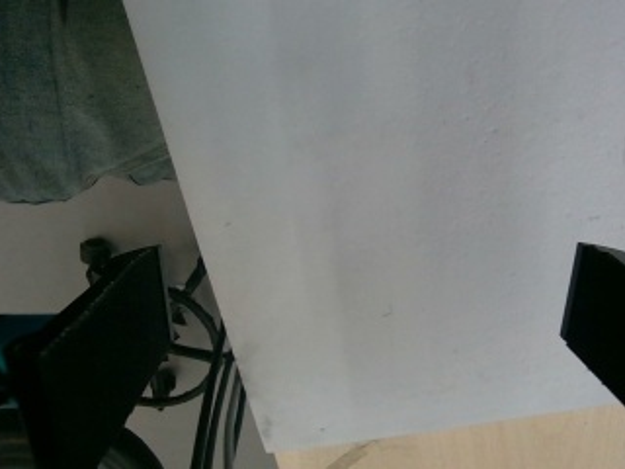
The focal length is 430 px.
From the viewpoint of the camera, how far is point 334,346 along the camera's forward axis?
0.912ft

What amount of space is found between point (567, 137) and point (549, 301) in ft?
0.335

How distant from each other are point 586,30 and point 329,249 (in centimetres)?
17.1

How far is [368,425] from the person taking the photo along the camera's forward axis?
0.302 metres

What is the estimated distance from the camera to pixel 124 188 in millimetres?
1033

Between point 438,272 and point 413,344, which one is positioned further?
point 413,344

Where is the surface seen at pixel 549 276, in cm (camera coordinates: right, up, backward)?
(14.4, -2.6, -25.5)

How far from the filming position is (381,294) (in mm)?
262

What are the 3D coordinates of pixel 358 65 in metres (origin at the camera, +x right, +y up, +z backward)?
(0.023, 0.084, -0.211)

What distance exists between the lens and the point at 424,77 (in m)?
0.212

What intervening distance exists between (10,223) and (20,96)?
37.60 inches

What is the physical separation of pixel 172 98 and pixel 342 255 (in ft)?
0.413

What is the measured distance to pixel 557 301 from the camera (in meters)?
0.261

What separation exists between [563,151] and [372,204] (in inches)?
4.19

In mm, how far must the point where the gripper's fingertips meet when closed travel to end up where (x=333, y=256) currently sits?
140

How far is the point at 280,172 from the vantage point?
233 mm

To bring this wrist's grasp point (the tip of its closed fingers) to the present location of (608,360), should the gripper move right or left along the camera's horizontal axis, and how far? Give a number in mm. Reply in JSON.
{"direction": "right", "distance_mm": 49}

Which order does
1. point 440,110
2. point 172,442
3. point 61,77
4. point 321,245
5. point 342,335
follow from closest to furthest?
point 440,110 → point 321,245 → point 342,335 → point 61,77 → point 172,442

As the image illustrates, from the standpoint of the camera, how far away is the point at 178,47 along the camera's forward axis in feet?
0.687

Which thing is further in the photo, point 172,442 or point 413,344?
point 172,442

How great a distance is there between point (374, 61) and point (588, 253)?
0.504 feet

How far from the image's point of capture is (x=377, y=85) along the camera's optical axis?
21.4 centimetres

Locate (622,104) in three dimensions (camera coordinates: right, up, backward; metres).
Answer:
(0.160, 0.067, -0.215)

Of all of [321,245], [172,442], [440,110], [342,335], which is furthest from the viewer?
[172,442]

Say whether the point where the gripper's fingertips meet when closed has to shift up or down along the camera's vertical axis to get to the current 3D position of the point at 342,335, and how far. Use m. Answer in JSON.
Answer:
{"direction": "down", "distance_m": 0.059}

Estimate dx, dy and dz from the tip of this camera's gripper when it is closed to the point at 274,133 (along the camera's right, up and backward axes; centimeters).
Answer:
(-3.1, 6.0, -11.2)

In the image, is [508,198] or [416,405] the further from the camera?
[416,405]
